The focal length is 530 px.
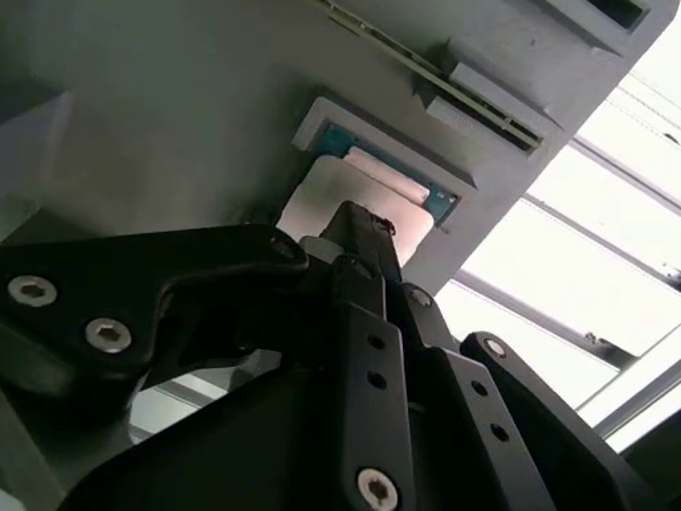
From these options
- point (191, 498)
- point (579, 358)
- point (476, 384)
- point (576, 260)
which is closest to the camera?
point (191, 498)

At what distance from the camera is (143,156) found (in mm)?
173

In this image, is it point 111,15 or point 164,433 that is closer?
point 164,433

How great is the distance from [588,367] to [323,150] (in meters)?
0.15

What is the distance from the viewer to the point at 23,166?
0.16 metres

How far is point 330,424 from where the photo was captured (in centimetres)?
7.0

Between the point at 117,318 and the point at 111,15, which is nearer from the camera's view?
the point at 117,318

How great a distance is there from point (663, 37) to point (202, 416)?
0.547 feet

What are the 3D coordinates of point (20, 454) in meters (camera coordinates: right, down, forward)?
(-0.041, 0.025, 0.064)

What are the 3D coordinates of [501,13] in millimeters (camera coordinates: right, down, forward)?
(45, -68, 148)

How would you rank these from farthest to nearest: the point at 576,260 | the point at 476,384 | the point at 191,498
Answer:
the point at 576,260
the point at 476,384
the point at 191,498

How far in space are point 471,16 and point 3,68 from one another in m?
0.14

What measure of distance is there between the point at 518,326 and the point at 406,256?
0.229ft

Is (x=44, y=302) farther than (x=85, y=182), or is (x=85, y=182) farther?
(x=85, y=182)

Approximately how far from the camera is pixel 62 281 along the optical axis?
75 mm

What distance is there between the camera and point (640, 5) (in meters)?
0.12

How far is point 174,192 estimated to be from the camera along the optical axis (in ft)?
0.59

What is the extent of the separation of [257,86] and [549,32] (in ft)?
0.28

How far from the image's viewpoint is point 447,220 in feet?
0.55

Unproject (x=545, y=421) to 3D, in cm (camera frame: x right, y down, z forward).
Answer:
(3.9, 3.2, 10.1)

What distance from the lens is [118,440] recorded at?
0.225 ft

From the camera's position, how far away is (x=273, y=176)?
0.17m

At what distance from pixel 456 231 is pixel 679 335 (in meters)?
0.11
